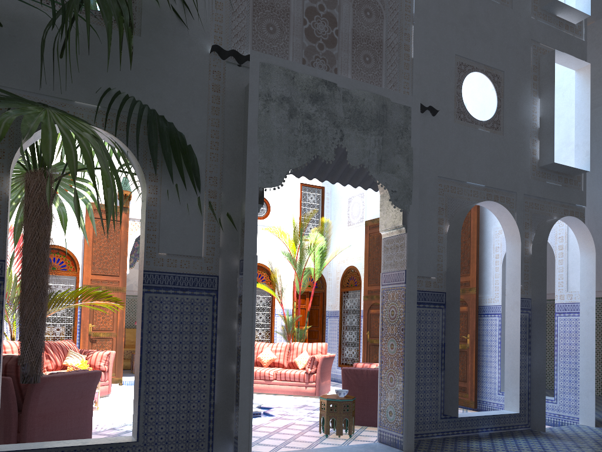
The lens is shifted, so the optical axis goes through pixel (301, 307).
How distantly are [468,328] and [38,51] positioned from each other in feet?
15.8

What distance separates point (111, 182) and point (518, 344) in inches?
127

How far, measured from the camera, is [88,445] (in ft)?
9.12

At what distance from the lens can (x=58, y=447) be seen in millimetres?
2713

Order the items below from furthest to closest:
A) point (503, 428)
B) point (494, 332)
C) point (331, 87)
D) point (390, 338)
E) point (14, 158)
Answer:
point (494, 332) → point (503, 428) → point (390, 338) → point (331, 87) → point (14, 158)

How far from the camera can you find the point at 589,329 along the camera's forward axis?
4612 mm

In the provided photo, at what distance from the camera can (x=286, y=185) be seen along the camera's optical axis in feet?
28.0

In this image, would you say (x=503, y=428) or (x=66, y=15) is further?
(x=503, y=428)

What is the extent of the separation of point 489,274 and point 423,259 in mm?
2236

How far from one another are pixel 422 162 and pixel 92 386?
9.61 ft

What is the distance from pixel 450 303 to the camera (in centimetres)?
392

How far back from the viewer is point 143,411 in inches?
115

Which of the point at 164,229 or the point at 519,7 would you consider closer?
the point at 164,229

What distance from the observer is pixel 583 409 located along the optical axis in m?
4.63

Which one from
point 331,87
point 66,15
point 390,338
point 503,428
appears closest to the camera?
point 66,15

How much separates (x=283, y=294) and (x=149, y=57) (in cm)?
565

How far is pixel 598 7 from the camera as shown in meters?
6.89

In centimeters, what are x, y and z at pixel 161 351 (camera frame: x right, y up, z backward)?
(-80, -25, -297)

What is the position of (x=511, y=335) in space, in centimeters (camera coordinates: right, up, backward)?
(172, -23, -419)

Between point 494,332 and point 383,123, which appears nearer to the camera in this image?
point 383,123

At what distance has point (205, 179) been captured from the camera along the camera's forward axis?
3112 mm

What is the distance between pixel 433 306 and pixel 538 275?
113 cm

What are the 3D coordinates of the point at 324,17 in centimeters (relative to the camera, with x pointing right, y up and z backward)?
(16, 198, -352)
